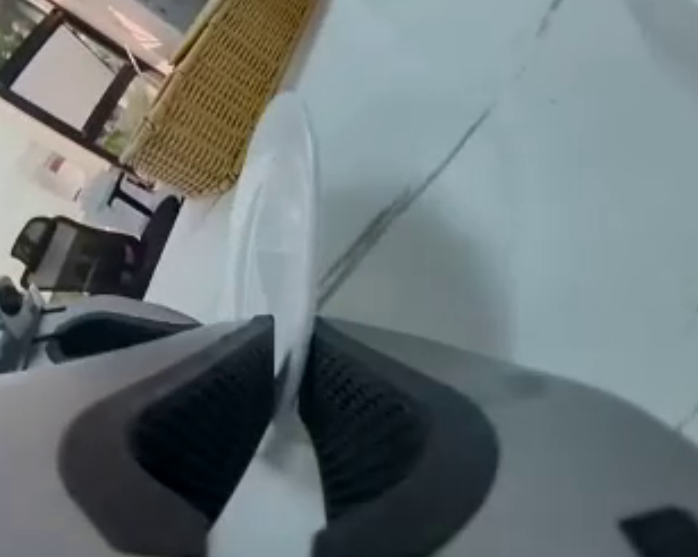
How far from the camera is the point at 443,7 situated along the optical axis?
16.0cm

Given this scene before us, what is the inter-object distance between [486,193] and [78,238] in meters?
2.199

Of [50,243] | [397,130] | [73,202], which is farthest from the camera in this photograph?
[73,202]

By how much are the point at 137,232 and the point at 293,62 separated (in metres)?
2.064

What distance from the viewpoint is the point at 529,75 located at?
11.6 centimetres

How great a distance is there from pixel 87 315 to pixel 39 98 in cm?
306.7

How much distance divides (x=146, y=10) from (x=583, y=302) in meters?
2.862

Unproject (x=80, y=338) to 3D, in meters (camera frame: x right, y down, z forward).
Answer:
(-0.154, 0.047, 0.173)

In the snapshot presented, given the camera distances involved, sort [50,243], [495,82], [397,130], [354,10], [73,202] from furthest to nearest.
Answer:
[73,202] → [50,243] → [354,10] → [397,130] → [495,82]

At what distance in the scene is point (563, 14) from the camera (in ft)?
0.348

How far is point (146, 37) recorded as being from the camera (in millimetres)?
1929

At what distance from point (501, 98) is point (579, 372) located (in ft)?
0.337

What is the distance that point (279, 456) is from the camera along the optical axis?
15.4 cm

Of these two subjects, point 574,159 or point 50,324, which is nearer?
point 574,159

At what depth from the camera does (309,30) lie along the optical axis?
292 mm

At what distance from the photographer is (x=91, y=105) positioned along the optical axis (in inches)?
81.75

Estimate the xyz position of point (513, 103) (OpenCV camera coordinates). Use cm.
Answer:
(6.8, -6.4, 11.9)

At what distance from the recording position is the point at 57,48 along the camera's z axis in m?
1.751

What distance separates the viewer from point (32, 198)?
72.62 inches

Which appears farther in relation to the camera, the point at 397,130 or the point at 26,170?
the point at 26,170

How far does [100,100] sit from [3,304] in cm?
308.9

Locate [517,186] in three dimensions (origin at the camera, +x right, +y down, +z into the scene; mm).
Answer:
(59, -28, 113)

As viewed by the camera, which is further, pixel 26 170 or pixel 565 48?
pixel 26 170
